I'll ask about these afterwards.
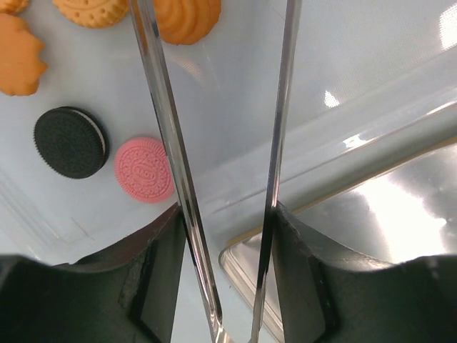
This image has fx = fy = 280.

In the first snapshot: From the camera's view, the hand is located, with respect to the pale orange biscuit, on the right.
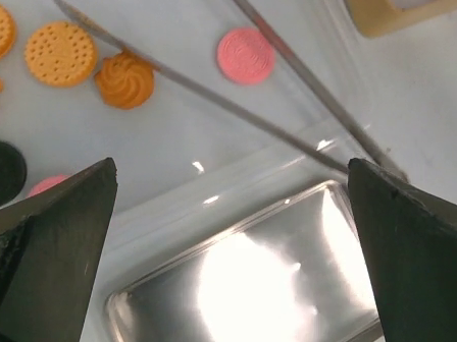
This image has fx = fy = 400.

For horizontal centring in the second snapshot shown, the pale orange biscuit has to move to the right.
